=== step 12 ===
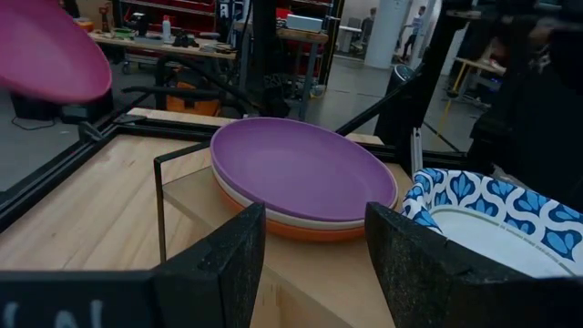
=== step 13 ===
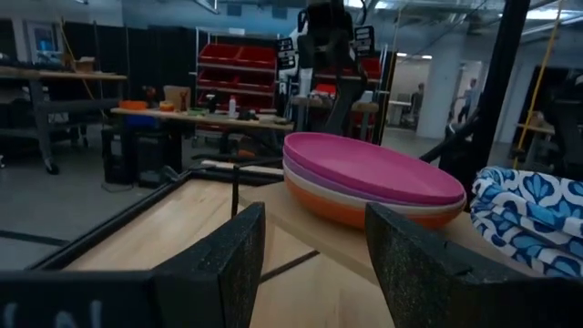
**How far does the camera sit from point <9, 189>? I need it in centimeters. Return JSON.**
{"estimate_cm": 297.6}

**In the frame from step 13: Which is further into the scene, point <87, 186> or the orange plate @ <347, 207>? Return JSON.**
{"estimate": "point <87, 186>"}

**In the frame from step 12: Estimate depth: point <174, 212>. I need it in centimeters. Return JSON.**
{"estimate_cm": 50.4}

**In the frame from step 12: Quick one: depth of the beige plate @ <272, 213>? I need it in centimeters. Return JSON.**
{"estimate_cm": 23.9}

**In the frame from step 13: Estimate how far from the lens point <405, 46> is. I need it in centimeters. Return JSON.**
{"estimate_cm": 503.6}

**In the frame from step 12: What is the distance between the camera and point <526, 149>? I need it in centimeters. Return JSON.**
{"estimate_cm": 70.0}

